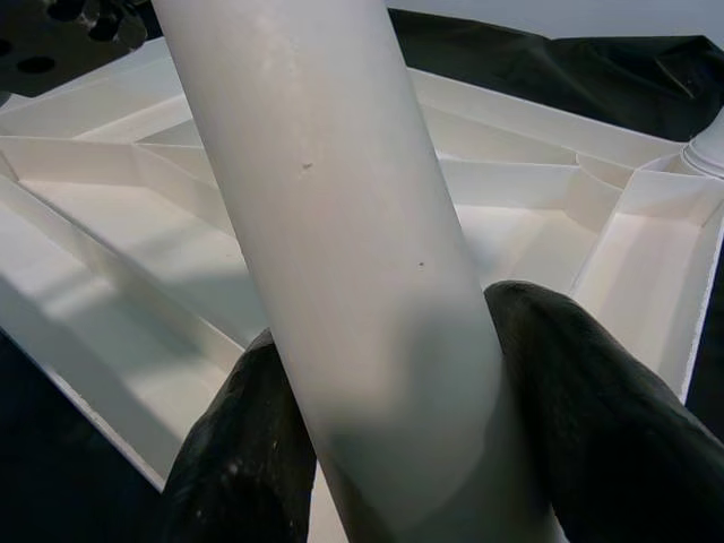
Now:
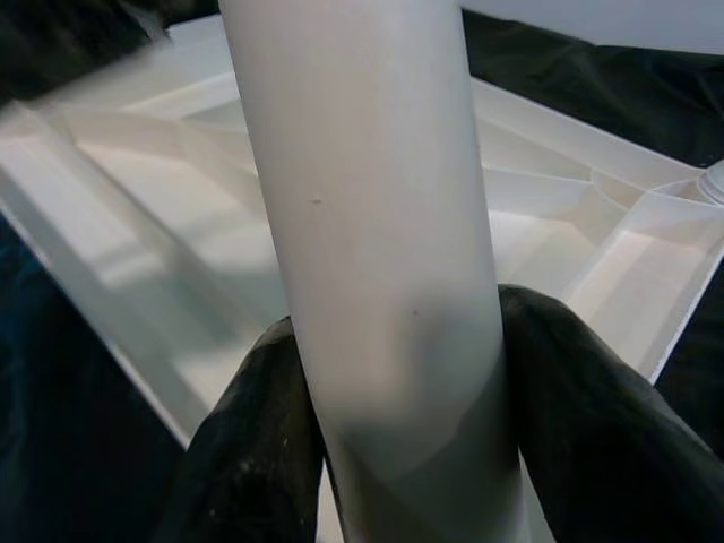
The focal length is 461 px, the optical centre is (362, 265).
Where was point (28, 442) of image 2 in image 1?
out of view
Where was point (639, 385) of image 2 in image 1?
on the gripper
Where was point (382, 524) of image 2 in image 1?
out of view
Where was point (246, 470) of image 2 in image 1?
on the gripper
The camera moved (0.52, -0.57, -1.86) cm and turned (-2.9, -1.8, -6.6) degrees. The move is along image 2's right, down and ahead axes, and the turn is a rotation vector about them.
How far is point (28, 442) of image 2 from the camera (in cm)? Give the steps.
In image 1: out of view, so can't triangulate
Estimated depth ≈ 17.5 cm
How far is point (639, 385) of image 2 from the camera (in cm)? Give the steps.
In image 1: it moves with the camera, so can't triangulate
Estimated depth ≈ 6.1 cm
